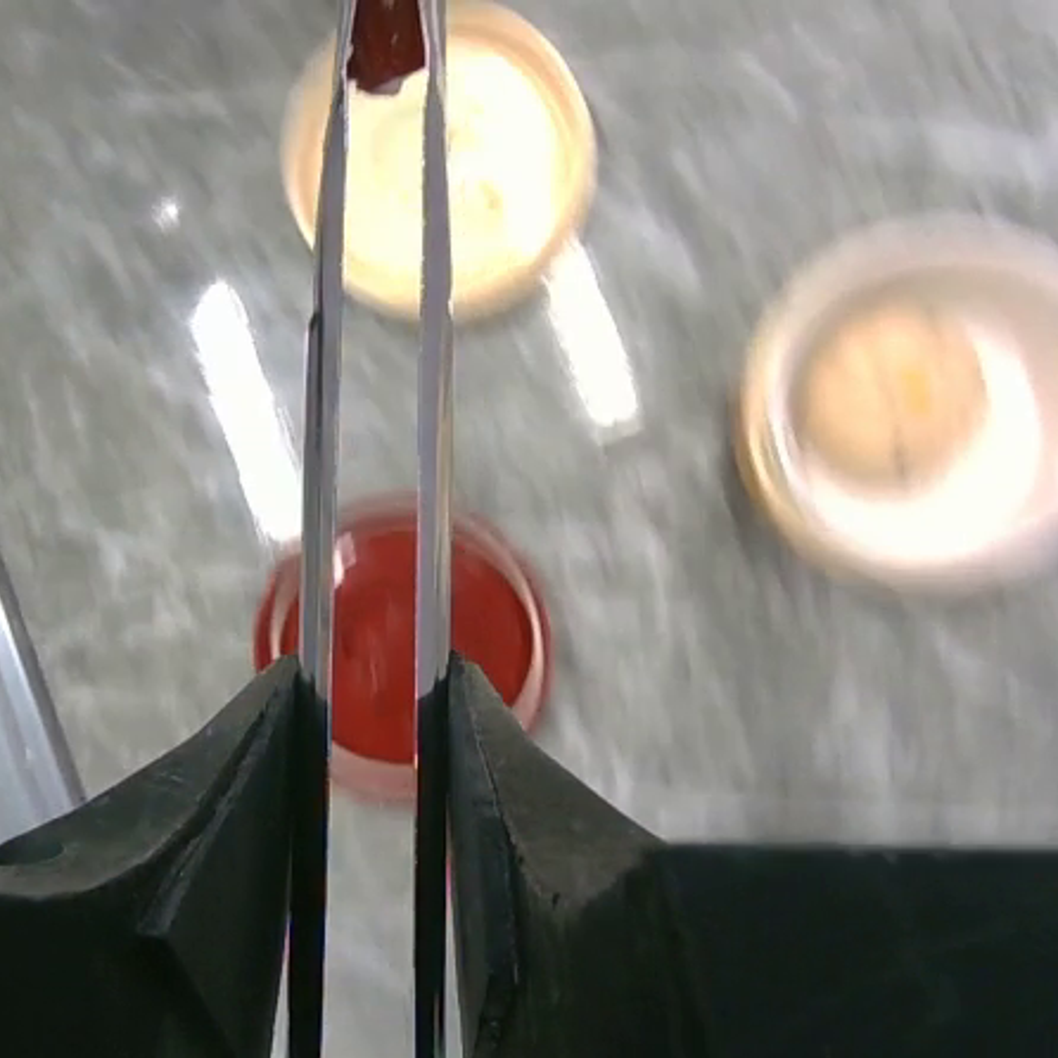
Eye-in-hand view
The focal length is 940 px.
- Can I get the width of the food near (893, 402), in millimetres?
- Looks like 63 mm.
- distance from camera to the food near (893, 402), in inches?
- Around 12.2 in.
